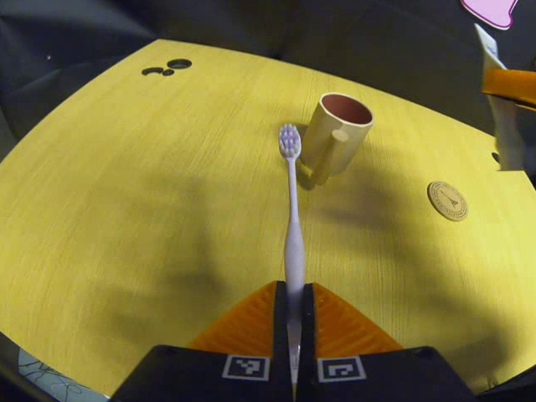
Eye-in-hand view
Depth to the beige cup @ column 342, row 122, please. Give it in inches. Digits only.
12.1

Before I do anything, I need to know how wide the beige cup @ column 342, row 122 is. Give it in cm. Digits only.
7.2

